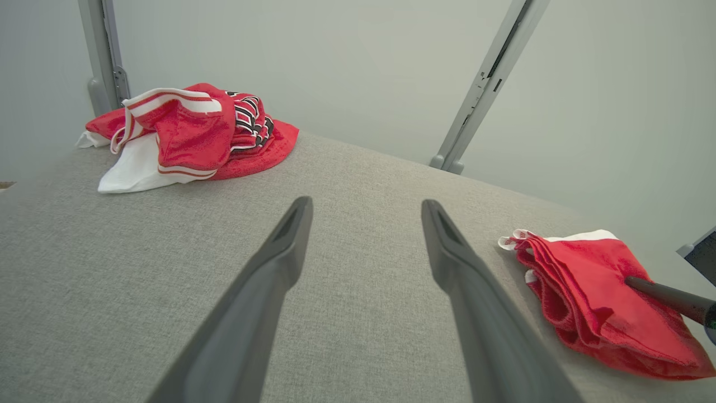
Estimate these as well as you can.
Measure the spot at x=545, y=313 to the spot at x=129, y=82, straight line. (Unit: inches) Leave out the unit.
43.2
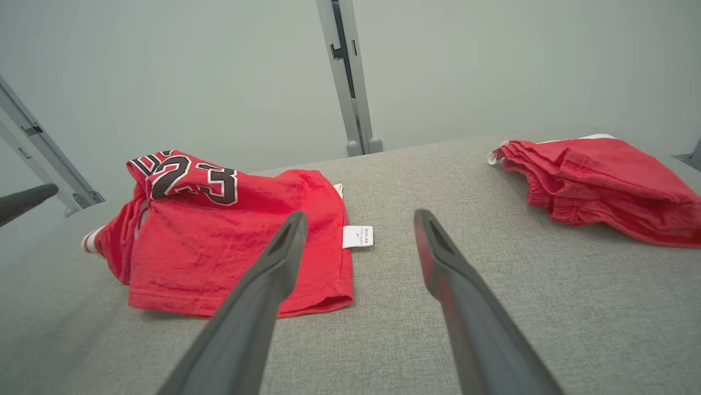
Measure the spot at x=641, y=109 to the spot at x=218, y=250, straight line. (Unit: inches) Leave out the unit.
42.6
